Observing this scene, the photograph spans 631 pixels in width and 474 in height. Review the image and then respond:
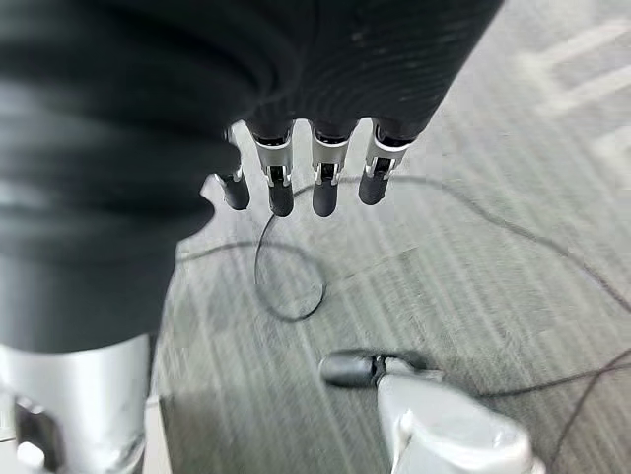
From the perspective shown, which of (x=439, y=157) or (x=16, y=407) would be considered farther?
(x=439, y=157)

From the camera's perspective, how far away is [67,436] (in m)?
0.075

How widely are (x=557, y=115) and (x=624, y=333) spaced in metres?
0.435

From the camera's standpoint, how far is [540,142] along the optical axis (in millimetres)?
627

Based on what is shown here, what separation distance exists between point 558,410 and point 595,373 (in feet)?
0.296

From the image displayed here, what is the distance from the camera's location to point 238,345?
26.69 inches

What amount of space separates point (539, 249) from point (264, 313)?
1.824ft

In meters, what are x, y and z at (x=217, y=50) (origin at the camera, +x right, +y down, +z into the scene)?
(-0.012, -0.030, 0.046)

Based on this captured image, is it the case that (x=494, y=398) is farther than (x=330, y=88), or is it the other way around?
(x=494, y=398)

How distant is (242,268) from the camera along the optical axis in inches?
27.99

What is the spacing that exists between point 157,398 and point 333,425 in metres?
0.374

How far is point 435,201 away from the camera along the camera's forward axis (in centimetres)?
64.6

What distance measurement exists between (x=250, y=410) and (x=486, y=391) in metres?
0.452

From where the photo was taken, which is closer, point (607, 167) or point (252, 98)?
point (252, 98)

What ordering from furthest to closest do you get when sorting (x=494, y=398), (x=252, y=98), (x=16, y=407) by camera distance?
(x=494, y=398)
(x=16, y=407)
(x=252, y=98)

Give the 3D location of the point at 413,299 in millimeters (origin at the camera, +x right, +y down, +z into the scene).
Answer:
(226, 90, 619)

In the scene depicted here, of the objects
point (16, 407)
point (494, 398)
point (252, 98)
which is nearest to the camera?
point (252, 98)

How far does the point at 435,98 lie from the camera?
72 mm

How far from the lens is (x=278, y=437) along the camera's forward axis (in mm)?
623

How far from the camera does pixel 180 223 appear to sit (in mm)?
59

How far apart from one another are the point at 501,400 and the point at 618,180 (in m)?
0.471

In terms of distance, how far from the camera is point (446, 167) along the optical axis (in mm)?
656

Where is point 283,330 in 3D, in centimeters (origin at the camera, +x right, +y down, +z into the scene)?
(-3.6, 16.2, 66.4)
